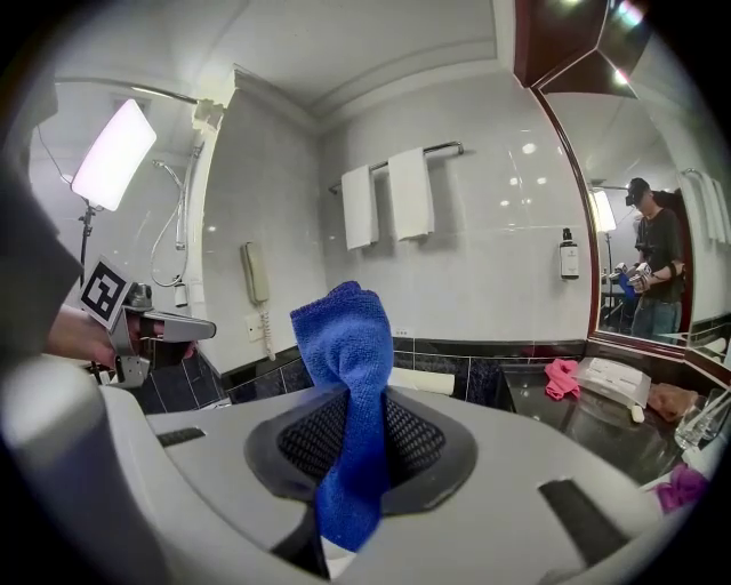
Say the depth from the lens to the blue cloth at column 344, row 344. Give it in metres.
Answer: 0.101
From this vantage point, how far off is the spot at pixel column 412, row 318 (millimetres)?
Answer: 693
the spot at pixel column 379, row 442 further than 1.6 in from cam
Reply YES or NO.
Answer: YES
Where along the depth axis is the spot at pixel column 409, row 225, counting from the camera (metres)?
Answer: 0.559
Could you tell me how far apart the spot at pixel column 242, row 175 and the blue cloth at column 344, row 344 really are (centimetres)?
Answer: 78.6
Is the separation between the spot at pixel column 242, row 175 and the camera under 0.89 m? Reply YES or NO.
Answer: YES
